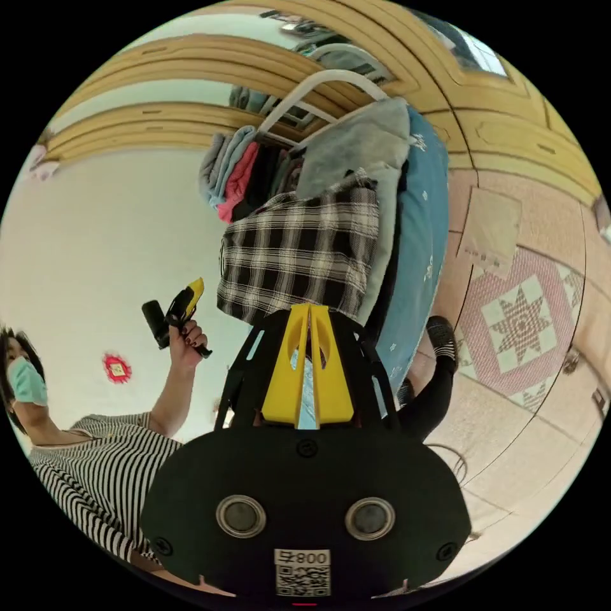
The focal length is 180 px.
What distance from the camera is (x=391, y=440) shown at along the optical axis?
4.5cm

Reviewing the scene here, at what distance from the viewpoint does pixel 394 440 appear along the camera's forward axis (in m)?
0.045

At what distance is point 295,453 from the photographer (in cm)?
4.3

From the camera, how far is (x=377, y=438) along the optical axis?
0.046 metres

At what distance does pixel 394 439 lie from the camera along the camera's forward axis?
0.045 meters

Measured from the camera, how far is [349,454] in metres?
0.042

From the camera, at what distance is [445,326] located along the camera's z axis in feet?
1.772

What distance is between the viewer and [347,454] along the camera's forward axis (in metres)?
0.042
